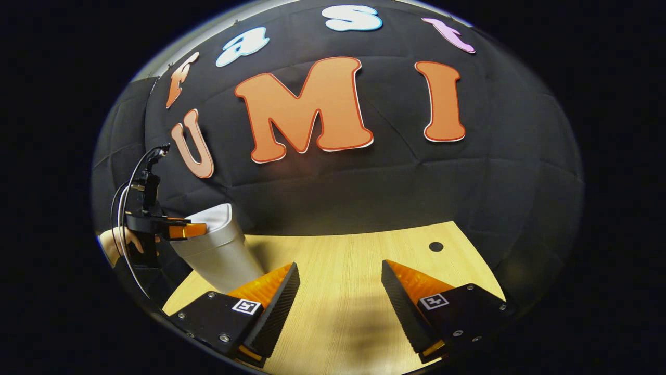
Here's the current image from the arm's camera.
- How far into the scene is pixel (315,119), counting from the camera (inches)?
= 15.4
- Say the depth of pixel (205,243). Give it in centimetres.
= 28.7
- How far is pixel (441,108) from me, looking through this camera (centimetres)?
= 34.9
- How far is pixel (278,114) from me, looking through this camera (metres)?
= 0.381
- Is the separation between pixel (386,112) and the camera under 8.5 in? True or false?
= False.
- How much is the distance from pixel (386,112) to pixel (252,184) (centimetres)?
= 47.9
